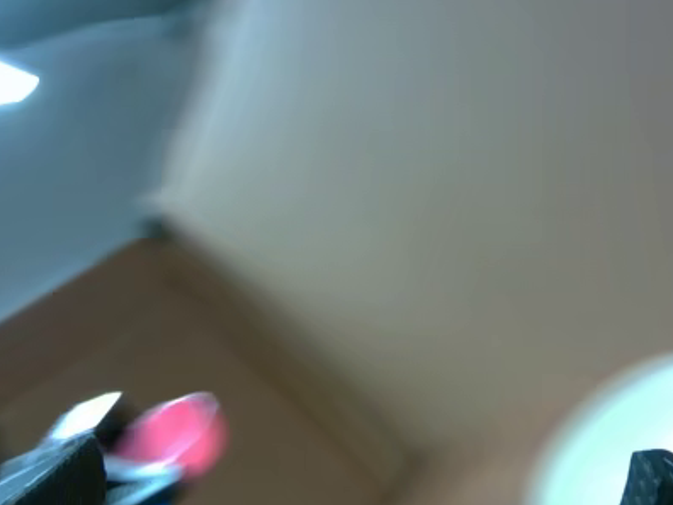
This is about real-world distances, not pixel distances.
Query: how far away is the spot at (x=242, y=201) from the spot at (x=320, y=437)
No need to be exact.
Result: 49 centimetres
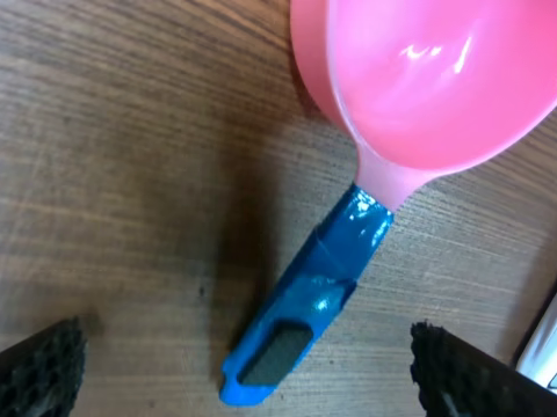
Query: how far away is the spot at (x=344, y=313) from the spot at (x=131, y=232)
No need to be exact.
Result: 8 centimetres
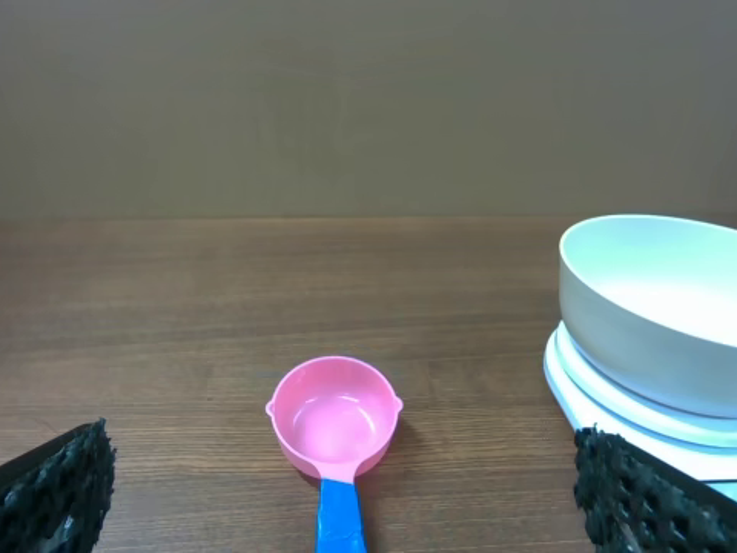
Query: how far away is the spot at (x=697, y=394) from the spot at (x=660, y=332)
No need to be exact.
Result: 4 centimetres
